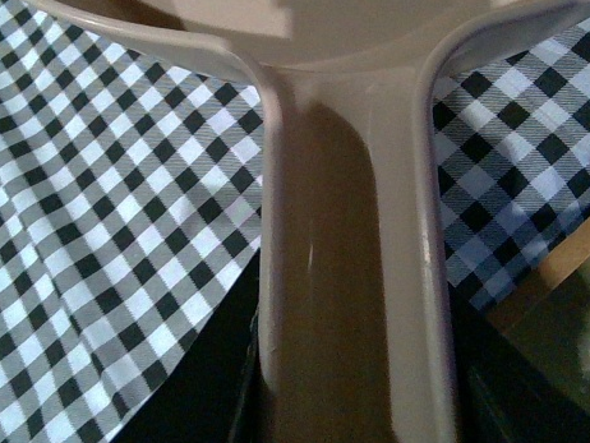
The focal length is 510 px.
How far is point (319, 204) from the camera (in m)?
0.091
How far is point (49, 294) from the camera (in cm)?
24.8
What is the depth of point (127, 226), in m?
0.253
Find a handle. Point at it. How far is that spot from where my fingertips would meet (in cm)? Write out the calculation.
Where the fingertips would meet: pixel (336, 265), depth ~ 10.2 cm
Handle: pixel (376, 361), depth ~ 8.3 cm
Ahead = object depth - fingertip depth = 8.3 - 10.2 = -1.9 cm
Right of the fingertips ~ 0.5 cm
Down from the fingertips ~ 1.2 cm
Straight-line distance = sqrt(ahead**2 + right**2 + down**2) = sqrt((-1.9)**2 + 0.5**2 + 1.2**2) = 2.3 cm
